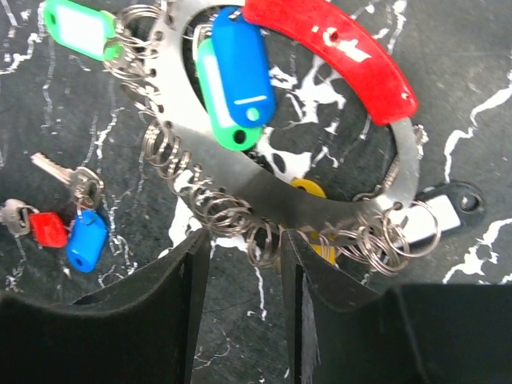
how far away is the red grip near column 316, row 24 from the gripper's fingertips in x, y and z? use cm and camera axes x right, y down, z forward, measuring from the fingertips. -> (2.8, -8.1, -2.1)
